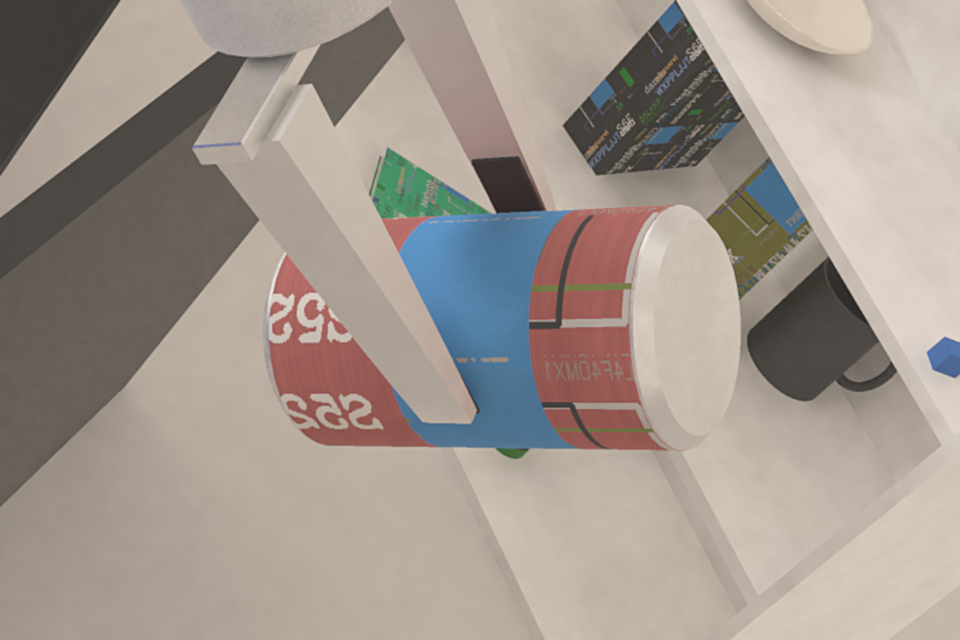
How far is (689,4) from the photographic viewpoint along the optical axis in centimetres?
190.7

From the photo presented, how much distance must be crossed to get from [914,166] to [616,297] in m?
1.45

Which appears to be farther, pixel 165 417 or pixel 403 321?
pixel 165 417

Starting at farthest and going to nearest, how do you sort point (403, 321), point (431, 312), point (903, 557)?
point (903, 557)
point (431, 312)
point (403, 321)

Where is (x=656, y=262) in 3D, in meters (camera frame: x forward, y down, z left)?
(0.561, -0.015, -0.046)

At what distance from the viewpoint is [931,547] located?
188.3 cm

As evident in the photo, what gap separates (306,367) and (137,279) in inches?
28.91

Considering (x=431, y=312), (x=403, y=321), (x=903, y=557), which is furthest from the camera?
(x=903, y=557)

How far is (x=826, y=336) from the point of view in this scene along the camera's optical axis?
2.01 metres

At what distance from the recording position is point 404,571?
1.99 m

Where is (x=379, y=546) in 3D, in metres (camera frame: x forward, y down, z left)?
(1.992, 0.208, 0.092)

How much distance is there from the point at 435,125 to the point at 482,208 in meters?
0.14

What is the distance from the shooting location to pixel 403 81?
8.098ft

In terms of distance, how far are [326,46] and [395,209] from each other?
1.04 metres

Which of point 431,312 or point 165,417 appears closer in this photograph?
point 431,312

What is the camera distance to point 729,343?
60.0 centimetres

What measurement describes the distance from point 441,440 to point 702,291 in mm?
85

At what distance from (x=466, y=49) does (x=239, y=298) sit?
1526 mm

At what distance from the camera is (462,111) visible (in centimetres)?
60.2

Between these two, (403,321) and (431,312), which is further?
(431,312)

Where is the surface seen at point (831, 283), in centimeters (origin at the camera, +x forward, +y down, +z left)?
(208.0, -3.5, -33.7)

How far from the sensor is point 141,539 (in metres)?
1.83

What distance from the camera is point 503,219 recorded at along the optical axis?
1.958 feet
